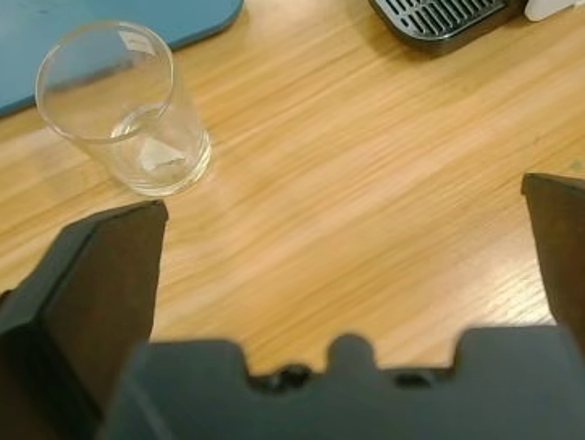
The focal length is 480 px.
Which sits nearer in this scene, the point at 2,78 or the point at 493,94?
the point at 493,94

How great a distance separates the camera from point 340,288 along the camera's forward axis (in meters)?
0.30

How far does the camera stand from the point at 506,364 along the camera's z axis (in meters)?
0.05

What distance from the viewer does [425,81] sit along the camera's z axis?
0.34 meters

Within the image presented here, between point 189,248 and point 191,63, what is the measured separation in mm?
138

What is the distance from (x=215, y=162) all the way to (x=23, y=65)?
0.16 m

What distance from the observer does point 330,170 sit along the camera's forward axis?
1.064ft

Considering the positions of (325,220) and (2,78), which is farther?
(2,78)

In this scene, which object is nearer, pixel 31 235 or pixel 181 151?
pixel 181 151

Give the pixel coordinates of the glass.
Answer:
(125, 110)

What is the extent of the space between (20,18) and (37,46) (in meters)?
0.03

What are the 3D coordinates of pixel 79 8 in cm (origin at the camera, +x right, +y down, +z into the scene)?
(-15.7, -15.6, 37.9)

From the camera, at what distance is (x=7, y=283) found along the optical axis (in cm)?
31.7

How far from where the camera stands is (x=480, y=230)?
0.30m

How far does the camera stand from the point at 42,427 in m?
0.08

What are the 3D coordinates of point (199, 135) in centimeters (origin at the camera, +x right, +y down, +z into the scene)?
(-5.8, -5.3, 31.0)

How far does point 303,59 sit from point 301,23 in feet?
0.10

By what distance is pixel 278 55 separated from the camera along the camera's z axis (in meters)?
0.36
